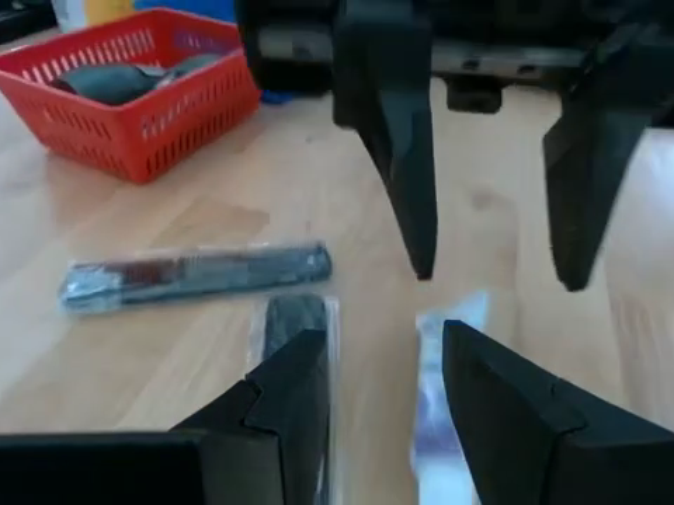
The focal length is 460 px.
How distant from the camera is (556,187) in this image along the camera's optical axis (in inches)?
5.96

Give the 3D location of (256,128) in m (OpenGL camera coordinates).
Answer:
(-0.062, 0.095, -0.348)

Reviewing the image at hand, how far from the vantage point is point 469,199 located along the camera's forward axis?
29.2cm

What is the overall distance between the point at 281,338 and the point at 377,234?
0.299 ft

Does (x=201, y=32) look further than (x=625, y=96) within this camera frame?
Yes

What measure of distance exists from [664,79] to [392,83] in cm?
8.1

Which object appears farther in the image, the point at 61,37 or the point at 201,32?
the point at 201,32

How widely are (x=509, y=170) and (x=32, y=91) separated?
0.994ft

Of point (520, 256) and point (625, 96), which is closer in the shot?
point (625, 96)

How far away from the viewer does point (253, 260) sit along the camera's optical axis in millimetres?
235

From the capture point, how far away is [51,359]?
0.184m

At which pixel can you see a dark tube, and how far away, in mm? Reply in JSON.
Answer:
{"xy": [198, 274], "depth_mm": 224}

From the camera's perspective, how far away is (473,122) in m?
0.382

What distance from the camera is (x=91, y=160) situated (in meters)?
0.285

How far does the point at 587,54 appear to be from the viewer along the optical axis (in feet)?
0.485

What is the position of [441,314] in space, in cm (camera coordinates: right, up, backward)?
(5.0, -3.0, -21.6)

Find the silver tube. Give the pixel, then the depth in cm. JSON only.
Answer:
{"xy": [433, 396], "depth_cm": 18.1}

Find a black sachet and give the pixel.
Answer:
[295, 323]

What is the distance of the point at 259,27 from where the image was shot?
0.467ft

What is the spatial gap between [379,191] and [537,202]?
0.103 m
